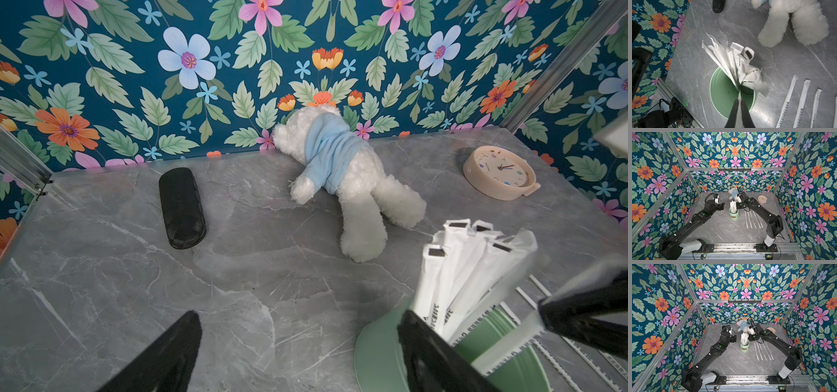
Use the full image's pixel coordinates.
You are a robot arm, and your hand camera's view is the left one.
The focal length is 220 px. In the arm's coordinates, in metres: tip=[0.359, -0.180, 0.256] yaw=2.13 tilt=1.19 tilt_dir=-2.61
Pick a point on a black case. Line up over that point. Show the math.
Black case: at (182, 207)
Where the gripper would land: (289, 373)
Offset right in the picture ≈ -0.192 m
Offset up in the picture ≈ 0.208 m
Picture right, in the arm's axes = (cos(yaw), sin(yaw)) = (cos(2.13), sin(2.13)) = (-0.531, 0.848)
Picture up, in the arm's axes = (-sin(yaw), cos(yaw)) = (-0.848, -0.531)
Move = offset right * picture right + offset up * picture up = -0.192 * (-0.531, 0.848) + 0.208 * (-0.848, -0.531) = (-0.074, -0.273) m
Goal = tip + move = (0.359, -0.180) + (-0.074, -0.273) = (0.285, -0.453) m
Length of the move = sqrt((-0.074)^2 + (-0.273)^2) = 0.283 m
Lined up before moving (within 0.02 m)? 0.283 >= 0.02, so no
